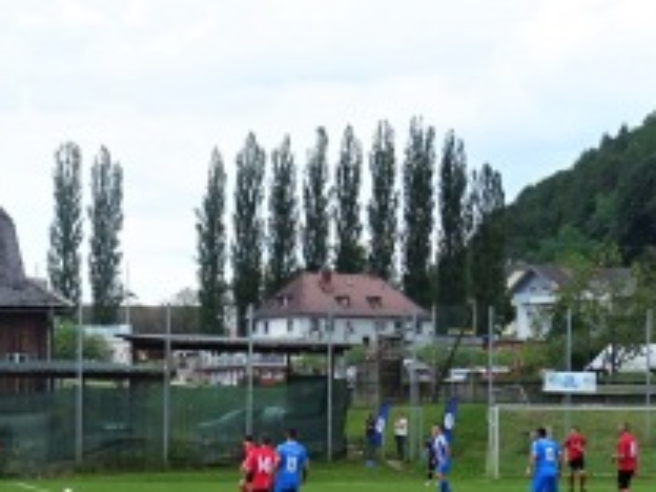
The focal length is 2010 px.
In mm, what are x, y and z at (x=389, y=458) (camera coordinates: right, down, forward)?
(1724, 5972, 56752)

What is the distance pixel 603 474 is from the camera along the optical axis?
53755 millimetres

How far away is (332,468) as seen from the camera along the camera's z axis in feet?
181

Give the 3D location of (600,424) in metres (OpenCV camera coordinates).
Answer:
(7.95, 5.25, 60.06)

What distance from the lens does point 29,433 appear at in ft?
173

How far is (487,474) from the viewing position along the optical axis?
52.7 metres

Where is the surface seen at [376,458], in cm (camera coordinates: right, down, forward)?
(136, 591, 5612)

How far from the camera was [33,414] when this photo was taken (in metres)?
52.8

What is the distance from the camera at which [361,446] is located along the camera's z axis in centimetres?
5985

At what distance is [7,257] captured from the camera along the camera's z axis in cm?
7294

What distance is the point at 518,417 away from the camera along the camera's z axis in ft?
194

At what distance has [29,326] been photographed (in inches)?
2682
